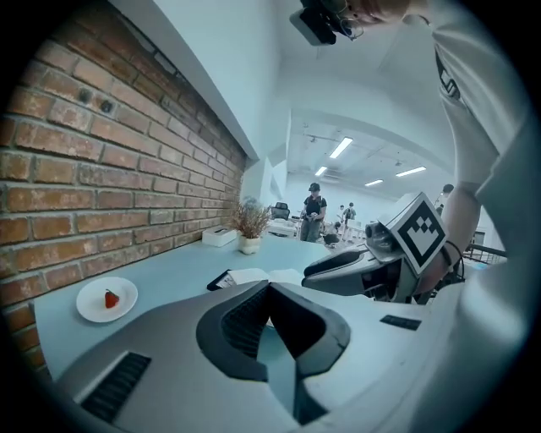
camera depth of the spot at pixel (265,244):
802 mm
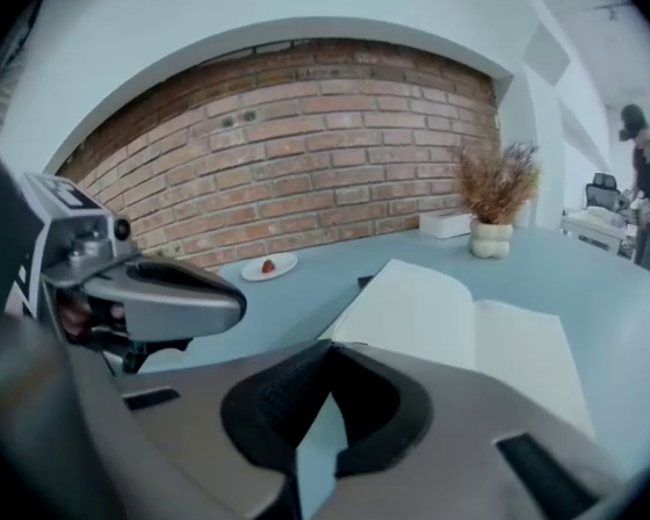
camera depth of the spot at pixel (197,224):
510 mm
